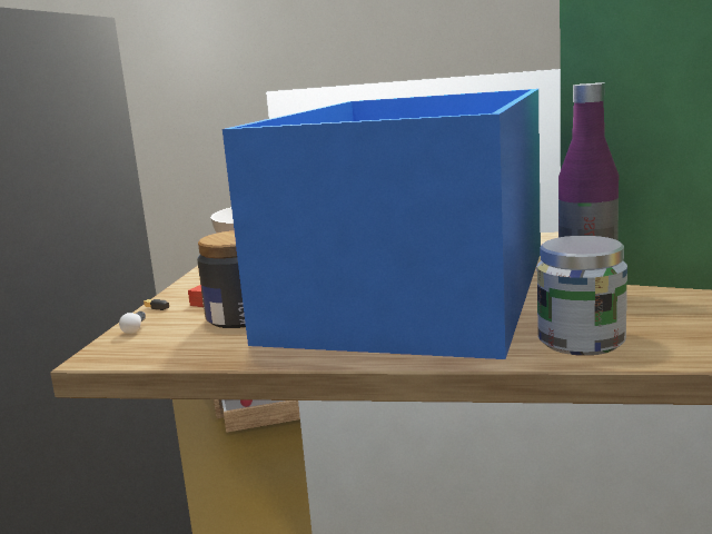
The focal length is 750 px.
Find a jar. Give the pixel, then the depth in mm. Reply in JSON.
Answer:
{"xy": [582, 295], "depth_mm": 659}

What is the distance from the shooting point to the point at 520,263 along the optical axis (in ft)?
2.587

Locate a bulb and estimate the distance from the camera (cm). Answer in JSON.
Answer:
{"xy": [131, 322], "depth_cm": 81.9}

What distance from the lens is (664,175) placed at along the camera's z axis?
819mm

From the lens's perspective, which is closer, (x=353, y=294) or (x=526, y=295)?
(x=353, y=294)

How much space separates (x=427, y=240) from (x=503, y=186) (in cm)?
8.2

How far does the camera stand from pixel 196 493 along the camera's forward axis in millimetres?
2131

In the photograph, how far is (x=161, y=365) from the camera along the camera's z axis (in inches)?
28.80

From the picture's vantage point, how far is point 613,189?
0.765 m

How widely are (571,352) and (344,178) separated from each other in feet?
0.847

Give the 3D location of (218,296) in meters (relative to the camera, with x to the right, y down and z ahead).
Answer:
(-0.149, 0.032, 0.810)

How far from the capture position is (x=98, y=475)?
1.098 metres

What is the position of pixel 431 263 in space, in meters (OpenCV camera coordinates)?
(0.068, -0.004, 0.681)

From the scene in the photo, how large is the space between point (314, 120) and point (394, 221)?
0.283 metres

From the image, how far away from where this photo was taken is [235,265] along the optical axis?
0.798 meters

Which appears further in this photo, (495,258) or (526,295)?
(526,295)

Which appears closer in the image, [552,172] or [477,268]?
[477,268]

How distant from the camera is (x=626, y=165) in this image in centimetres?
83.4

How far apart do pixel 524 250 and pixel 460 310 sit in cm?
18.0
